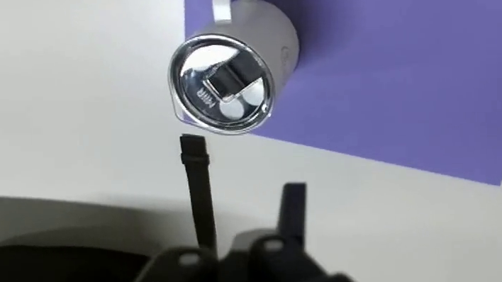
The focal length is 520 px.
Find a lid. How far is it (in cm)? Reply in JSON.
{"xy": [219, 72], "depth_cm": 40.4}
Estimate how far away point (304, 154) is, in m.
0.55
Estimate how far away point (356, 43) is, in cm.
47.3
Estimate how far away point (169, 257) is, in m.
0.11
